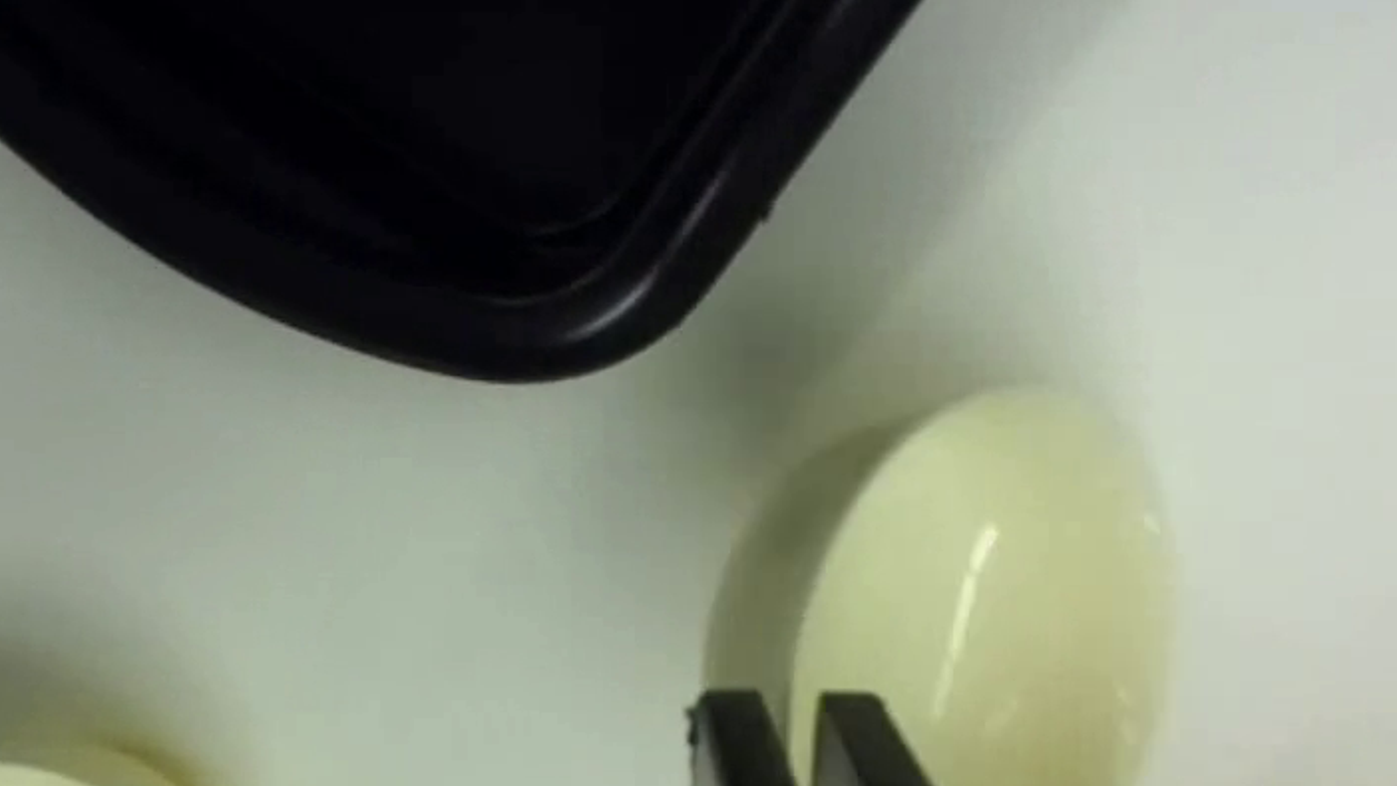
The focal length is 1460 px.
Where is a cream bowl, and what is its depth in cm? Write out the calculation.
Pixel: (996, 580)
Edge pixels: (734, 547), (1171, 642)
Size in pixels = √((1171 - 734)² + (642 - 547)²) = 447 px
Actual size ≈ 7.3 cm
Depth = focal length · actual size / size in pixels = 1460 · 7.3 / 447 = 23.8 cm
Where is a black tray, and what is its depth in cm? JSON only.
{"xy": [508, 335], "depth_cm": 21.5}
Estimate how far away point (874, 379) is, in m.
0.235
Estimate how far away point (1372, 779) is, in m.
0.250
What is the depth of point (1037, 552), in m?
0.237
